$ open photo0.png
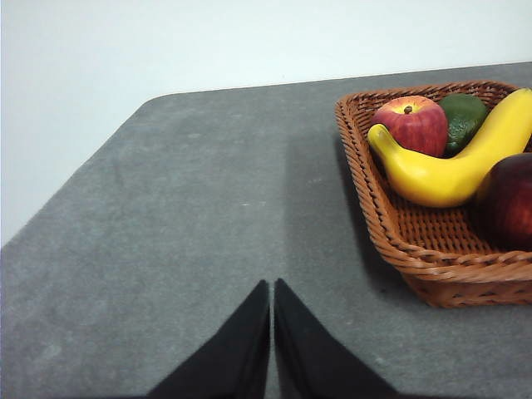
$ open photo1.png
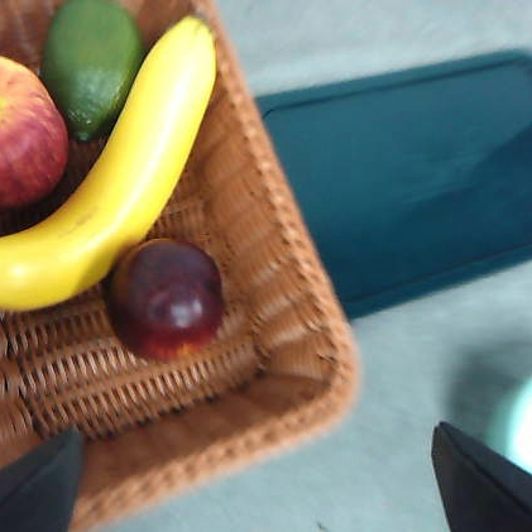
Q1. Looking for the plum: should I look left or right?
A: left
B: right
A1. A: left

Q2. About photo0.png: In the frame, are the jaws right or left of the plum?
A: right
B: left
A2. B: left

